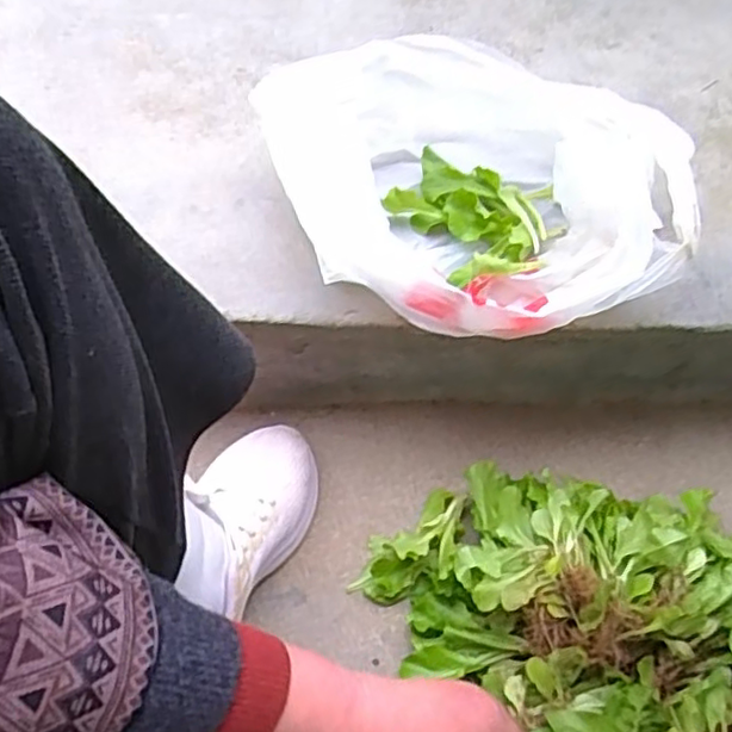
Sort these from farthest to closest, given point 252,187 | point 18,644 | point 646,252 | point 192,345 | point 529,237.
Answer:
point 252,187 → point 529,237 → point 646,252 → point 192,345 → point 18,644

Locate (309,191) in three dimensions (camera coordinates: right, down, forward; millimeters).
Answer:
(-44, -135, 592)

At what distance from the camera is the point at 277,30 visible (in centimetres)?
74.5

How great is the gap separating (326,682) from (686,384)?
489 mm

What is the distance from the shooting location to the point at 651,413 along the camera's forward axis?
0.718m

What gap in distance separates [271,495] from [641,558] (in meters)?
0.291

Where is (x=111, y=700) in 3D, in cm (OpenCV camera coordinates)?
(-9.0, 11.8, 27.1)

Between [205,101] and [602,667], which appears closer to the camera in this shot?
[602,667]

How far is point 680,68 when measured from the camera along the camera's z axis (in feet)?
2.373

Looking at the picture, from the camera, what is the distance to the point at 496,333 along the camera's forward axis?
22.25 inches

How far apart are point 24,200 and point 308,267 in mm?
342

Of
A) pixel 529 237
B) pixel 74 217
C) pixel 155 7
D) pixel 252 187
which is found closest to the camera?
pixel 74 217

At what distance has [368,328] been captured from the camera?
60.8cm

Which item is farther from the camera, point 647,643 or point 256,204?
point 256,204

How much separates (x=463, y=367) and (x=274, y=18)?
39.4 cm

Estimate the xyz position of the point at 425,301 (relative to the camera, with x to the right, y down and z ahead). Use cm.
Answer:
(4.3, -4.7, 55.4)

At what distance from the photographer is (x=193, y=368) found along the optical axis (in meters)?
0.458

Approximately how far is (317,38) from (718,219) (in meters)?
0.407

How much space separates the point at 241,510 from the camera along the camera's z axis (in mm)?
599

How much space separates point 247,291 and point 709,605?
1.399 feet

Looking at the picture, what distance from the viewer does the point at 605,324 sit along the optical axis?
59.5 centimetres

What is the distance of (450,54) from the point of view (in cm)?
58.5

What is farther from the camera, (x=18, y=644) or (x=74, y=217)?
(x=74, y=217)
